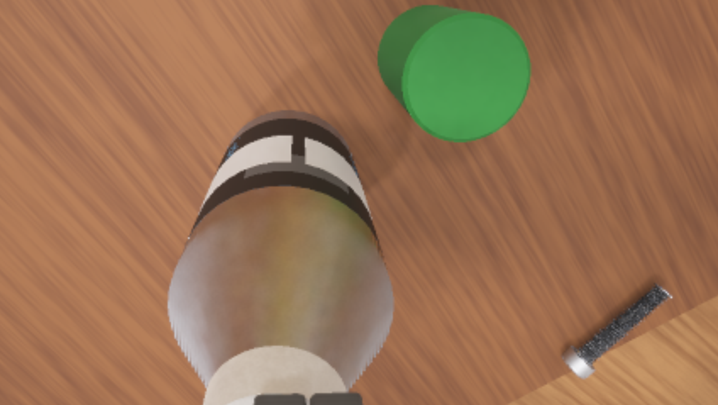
Let me check the distance from the cylinder at [454, 70] to the bolt at [612, 332]. Measure in inches. Leave out the unit.
7.2
Could you estimate how far the bottle at [278, 282] is from the camera, in inches? Leave out the unit.
4.7
For this image, is the camera closer to the cylinder at [454, 70] or not, when compared with the bolt at [612, 332]?
yes
Give me the depth of the spot at [27, 305]. Measure in inches. Leave out the unit.
9.9
